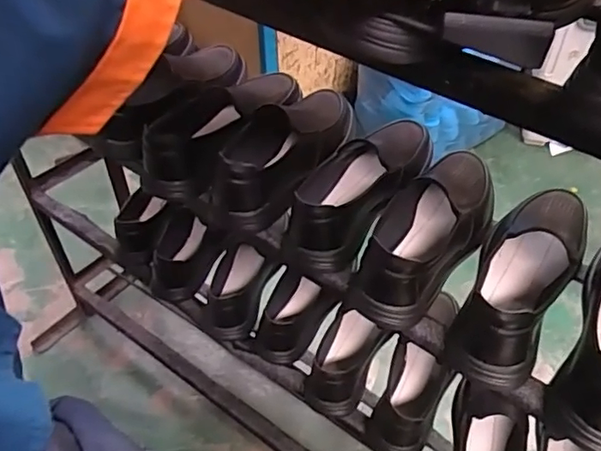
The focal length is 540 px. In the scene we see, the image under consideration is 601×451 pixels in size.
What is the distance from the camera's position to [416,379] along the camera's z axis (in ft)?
2.719

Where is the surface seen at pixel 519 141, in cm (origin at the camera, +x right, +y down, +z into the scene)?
(77.5, -29.6, 182.2)

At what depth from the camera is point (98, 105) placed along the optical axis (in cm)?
26.5

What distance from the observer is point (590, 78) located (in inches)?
11.25

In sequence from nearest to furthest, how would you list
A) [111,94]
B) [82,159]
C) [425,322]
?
[111,94] → [425,322] → [82,159]

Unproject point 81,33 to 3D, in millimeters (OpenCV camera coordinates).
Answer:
(-80, -72, 206)

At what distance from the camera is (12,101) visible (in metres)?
0.202

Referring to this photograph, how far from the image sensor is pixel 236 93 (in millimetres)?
734

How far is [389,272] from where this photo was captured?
0.522m

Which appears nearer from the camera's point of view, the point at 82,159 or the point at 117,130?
the point at 117,130

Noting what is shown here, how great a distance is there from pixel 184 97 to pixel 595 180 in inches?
57.92

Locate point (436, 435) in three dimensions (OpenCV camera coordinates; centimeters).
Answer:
(27.7, 41.8, 108.5)

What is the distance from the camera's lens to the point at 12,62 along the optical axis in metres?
0.195

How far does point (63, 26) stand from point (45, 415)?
0.136 m

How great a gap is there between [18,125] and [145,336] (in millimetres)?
1127

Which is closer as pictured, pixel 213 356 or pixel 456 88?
pixel 456 88

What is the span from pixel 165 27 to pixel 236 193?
386 mm

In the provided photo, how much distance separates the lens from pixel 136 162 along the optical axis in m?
0.759

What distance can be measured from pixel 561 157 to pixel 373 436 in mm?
1369

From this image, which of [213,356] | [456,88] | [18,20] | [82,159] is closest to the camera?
[18,20]

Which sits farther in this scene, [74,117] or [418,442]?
[418,442]

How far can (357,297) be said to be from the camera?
564 millimetres

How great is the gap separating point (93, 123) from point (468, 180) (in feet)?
1.680
